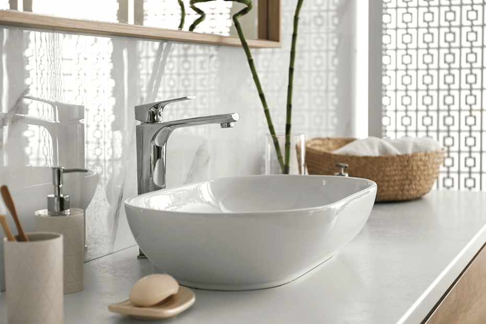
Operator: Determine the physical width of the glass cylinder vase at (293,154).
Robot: Around 0.09 m
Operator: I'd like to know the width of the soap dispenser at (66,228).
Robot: Around 0.07 m
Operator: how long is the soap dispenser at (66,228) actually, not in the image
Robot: Around 0.19 m
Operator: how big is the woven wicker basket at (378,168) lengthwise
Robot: Around 0.30 m
